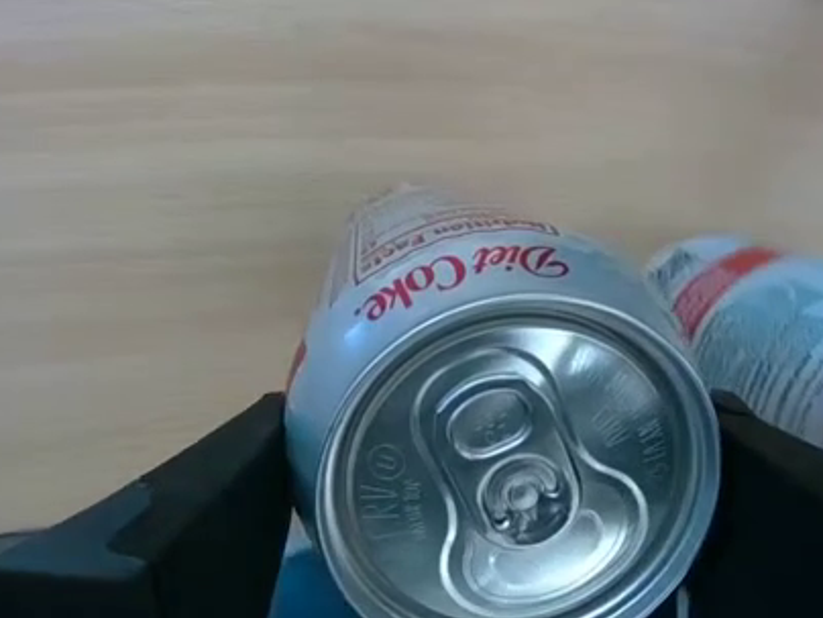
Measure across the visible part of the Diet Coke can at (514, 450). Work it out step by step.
Real size ≈ 5.9 cm
Edges: (289, 375), (711, 516)
Apparent size = √((711 − 289)² + (516 − 375)²) = 445 px
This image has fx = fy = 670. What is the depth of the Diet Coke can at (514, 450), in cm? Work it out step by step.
Depth = focal length × real size ÷ apparent size = 670 × 5.9 ÷ 445 = 8.9 cm
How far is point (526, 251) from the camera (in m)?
0.08
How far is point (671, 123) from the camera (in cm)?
20.0
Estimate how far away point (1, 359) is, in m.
0.19
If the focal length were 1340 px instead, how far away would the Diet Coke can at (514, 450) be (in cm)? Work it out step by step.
Depth = focal length × real size ÷ apparent size = 1340 × 5.9 ÷ 445 = 17.8 cm
